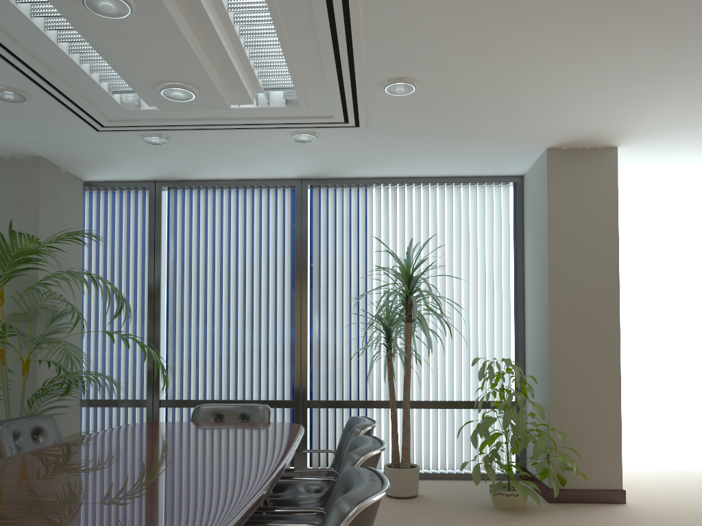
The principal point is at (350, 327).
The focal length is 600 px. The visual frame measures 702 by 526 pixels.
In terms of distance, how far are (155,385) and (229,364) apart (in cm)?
77

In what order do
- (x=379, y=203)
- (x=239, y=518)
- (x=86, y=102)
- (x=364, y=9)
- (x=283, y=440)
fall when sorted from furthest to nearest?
(x=379, y=203) > (x=86, y=102) > (x=283, y=440) > (x=364, y=9) > (x=239, y=518)

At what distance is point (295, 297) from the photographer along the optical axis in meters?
6.13

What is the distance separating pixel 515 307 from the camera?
613 cm

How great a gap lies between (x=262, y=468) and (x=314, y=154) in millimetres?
3372

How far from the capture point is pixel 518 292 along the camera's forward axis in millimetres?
6033

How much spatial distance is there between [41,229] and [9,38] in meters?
2.39

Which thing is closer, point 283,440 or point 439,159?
point 283,440

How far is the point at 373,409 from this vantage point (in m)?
6.21

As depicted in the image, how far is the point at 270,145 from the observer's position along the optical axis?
516cm

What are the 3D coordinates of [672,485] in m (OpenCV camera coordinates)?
(3.05, 1.51, 5.75)

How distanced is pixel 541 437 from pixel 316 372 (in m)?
2.37

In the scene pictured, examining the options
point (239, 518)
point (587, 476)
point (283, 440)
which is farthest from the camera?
point (587, 476)

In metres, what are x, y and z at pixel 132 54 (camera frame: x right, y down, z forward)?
(-1.15, -1.43, 3.17)

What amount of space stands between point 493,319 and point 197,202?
10.8 feet

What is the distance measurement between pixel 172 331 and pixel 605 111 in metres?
4.46

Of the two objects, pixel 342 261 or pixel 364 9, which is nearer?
pixel 364 9

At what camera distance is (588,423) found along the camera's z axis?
513 centimetres

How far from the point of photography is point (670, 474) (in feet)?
20.5

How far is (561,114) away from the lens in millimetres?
4460

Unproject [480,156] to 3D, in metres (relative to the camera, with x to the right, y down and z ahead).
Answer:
(1.17, -1.54, 5.45)

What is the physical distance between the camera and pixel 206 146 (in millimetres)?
5175

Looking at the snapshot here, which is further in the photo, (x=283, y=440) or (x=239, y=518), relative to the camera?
(x=283, y=440)
